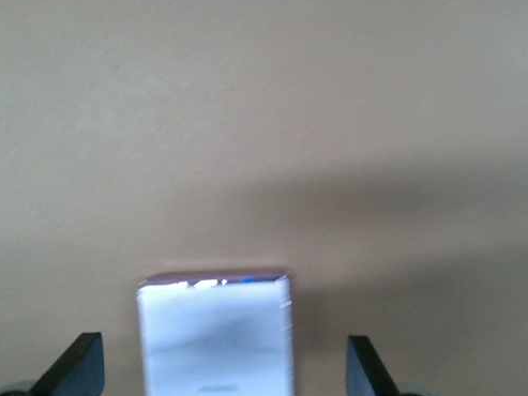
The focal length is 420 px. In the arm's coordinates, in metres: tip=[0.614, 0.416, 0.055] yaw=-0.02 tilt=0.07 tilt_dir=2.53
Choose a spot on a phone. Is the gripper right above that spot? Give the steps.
Phone: pixel (214, 328)
Where the gripper would land: (239, 308)
Offset right in the picture ~ -0.013 m
Offset up in the picture ~ -0.009 m
Picture right, in the arm's axes = (cos(yaw), sin(yaw)) = (cos(-0.02), sin(-0.02)) = (1.000, -0.020)
Picture up, in the arm's axes = (-sin(yaw), cos(yaw)) = (0.020, 1.000)
Move = offset right * picture right + offset up * picture up = -0.013 * (1.000, -0.020) + (-0.009) * (0.020, 1.000) = (-0.013, -0.009) m
Target = tip + move = (0.614, 0.416) + (-0.013, -0.009) = (0.601, 0.407) m
Length of the move = sqrt((-0.013)**2 + (-0.009)**2) = 0.016 m
Lined up (within 0.02 m)? 0.016 < 0.02, so yes
